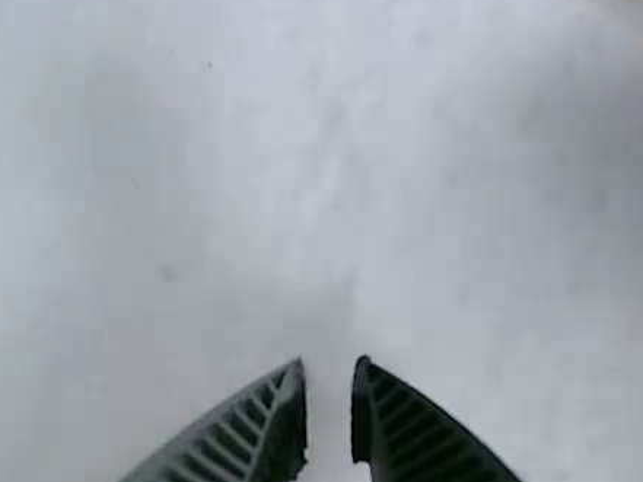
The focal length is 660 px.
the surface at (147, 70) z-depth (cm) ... 20
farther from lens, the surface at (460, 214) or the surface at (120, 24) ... surface at (120, 24)
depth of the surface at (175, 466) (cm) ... 10
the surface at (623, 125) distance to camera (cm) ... 16
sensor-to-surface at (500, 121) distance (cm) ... 17
